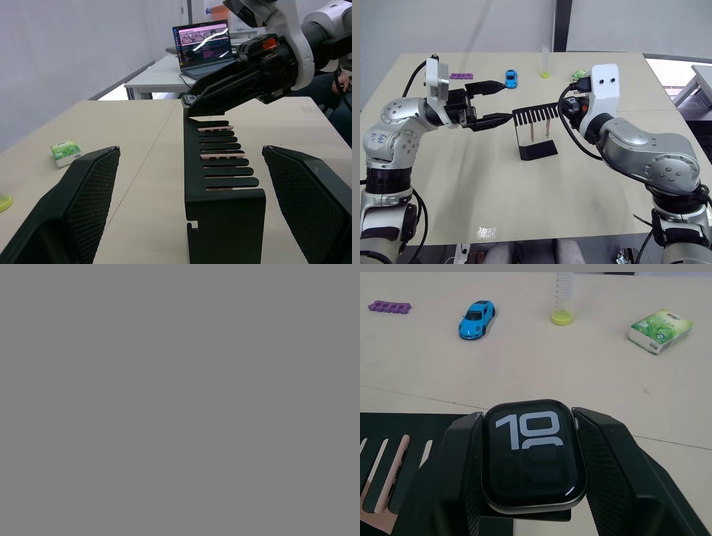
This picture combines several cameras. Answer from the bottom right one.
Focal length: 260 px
- What would you say the width of the green packet near column 660, row 330 is? Reply in plain English.
- A gripper closing on the green packet near column 660, row 330 needs an opening of about 7.7 centimetres.
- is the blue toy car near column 476, row 318 thinner than 3 centimetres across
Return a boolean.
- False
- Find the depth of the green packet near column 660, row 330. Reply in plain English.
- The range from the camera to the green packet near column 660, row 330 is 36.9 centimetres.
